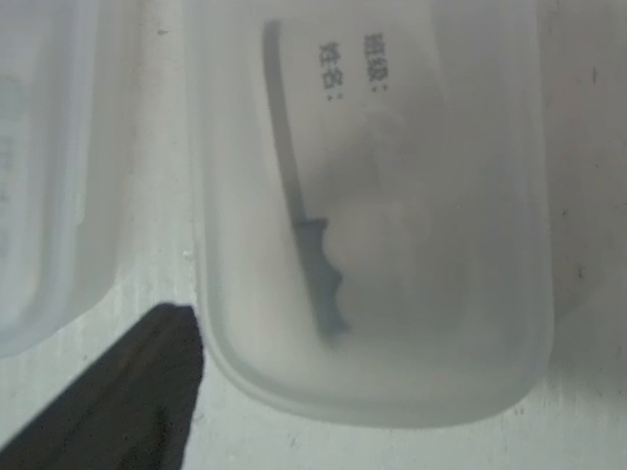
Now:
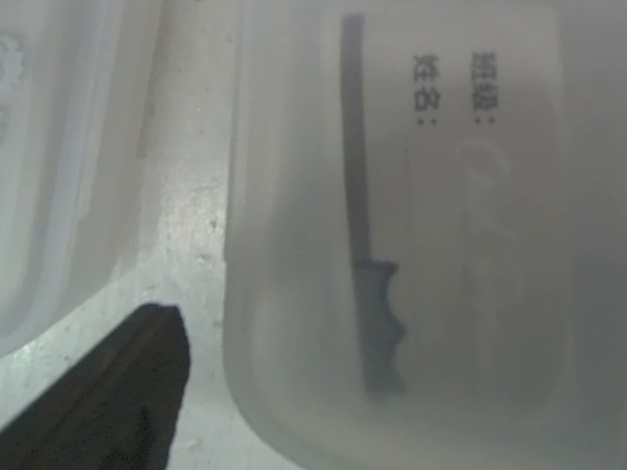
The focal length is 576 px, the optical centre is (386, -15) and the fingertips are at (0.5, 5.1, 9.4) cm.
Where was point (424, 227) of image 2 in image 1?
[344, 185]
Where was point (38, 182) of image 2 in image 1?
[42, 198]
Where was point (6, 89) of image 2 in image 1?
[9, 124]
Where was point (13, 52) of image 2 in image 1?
[12, 93]
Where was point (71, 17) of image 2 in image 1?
[55, 58]
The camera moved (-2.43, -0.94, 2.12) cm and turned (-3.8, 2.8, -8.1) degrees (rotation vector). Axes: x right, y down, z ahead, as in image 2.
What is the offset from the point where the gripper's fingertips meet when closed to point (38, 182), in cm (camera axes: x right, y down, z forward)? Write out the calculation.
Same point in image 1: (42, 198)
Lens distortion: small
With the camera's turn undone = (42, 198) rotated by (3.8, -2.8, 8.1) degrees = (-15, 109)
Shift in y = 109 - 182 = -73 px
Pixels from centre = 109 - (-15) = 124 px
Depth = (focal length · move down - pixels from centre · move ahead) / shift = (576 · (-0.94) - 124 · 2.12) / (-73) = (-541.44 - 262.88) / (-73) = -804.32 / (-73) = 11.0 cm
Right of the camera ≈ -6.7 cm
Down from the camera ≈ 3.5 cm
Offset = (right, down, depth) - fingertips = (-6.7, 3.5, 11.0) - (0.5, 5.1, 9.4) = (-7.2, -1.6, 1.6) cm
If I closed now, would that point be between the fingertips? no
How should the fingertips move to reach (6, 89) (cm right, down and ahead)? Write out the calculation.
Same point in image 1: (9, 124)
Lens distortion: small
With the camera's turn undone = (9, 124) rotated by (3.8, -2.8, 8.1) degrees = (-42, 31)
Shift in y = 31 - 89 = -58 px
Pixels from centre = 31 - (-15) = 46 px
Depth = (focal length · move down - pixels from centre · move ahead) / shift = (576 · (-0.94) - 46 · 2.12) / (-58) = (-541.44 - 97.52) / (-58) = -638.96 / (-58) = 11.0 cm
Right of the camera = (x - centre x) · depth / focal length = (6 - 386) · 11.0 / 576 = -7.3 cm
Down from the camera = (y - centre y) · depth / focal length = (89 - (-15)) · 11.0 / 576 = 2.0 cm
Offset = (right, down, depth) - fingertips = (-7.3, 2.0, 11.0) - (0.5, 5.1, 9.4) = (-7.8, -3.1, 1.6) cm
If I closed now, would that point be between the fingertips? no
